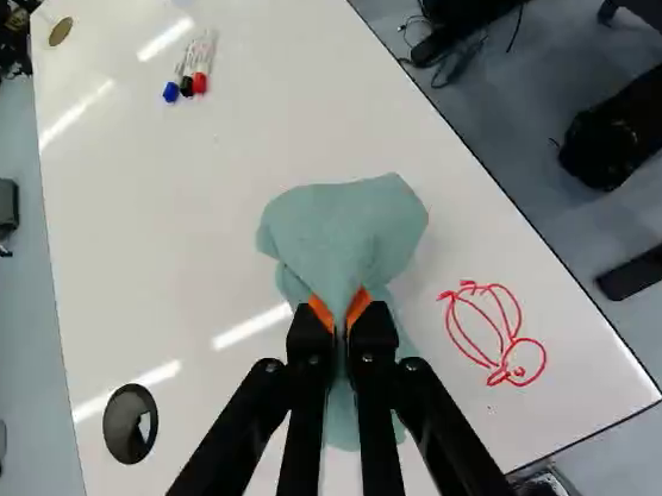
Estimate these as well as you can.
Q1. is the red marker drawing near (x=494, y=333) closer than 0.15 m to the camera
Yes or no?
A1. no

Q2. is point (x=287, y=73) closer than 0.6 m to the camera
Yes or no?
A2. yes

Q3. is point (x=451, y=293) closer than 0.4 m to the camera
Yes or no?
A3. yes

